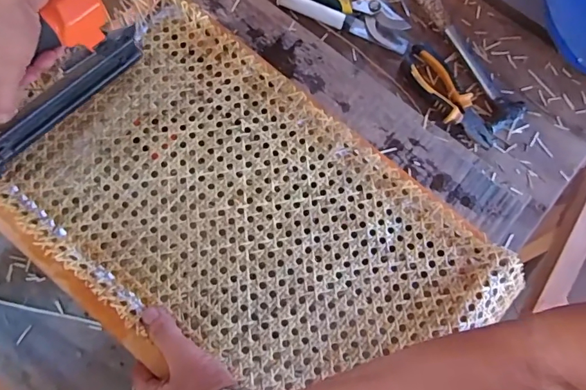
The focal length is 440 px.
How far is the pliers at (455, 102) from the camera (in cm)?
57.8
